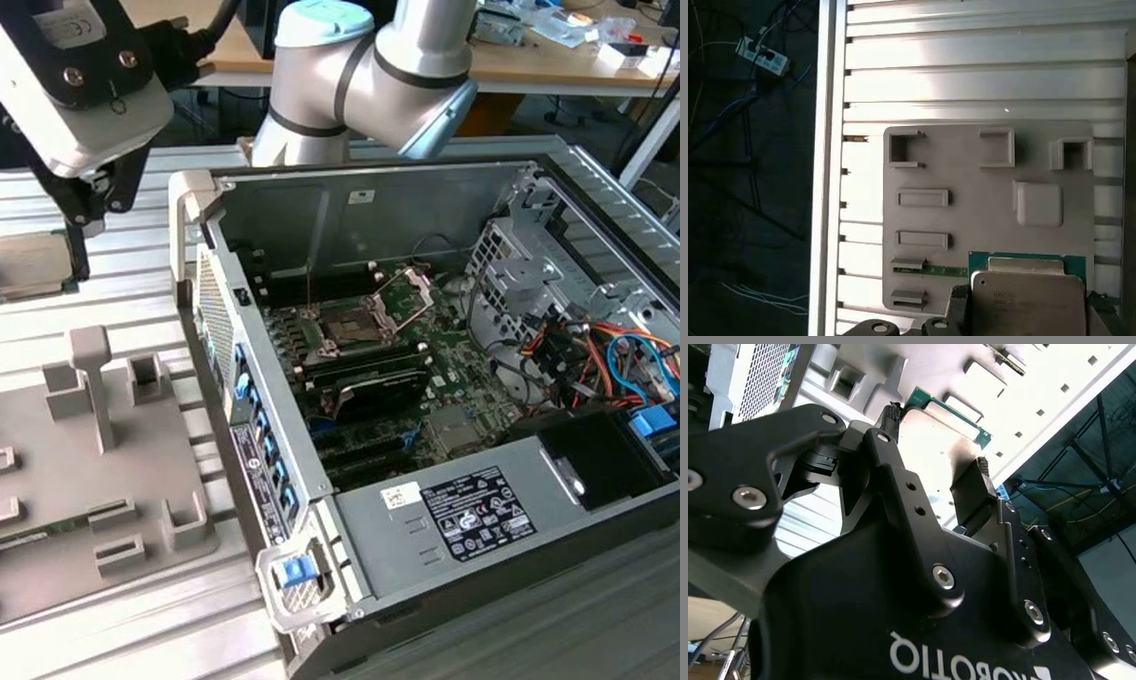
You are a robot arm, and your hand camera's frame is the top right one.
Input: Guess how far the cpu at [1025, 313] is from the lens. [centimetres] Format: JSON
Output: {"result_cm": 16.0}
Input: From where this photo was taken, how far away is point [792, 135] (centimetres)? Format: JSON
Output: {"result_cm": 126.1}
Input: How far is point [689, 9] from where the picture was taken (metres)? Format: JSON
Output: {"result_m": 1.379}
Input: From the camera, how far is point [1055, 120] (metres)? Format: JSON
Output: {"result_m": 0.333}
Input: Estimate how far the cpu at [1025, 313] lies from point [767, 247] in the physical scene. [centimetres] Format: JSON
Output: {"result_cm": 127.4}
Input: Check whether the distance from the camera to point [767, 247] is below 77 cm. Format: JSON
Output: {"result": false}
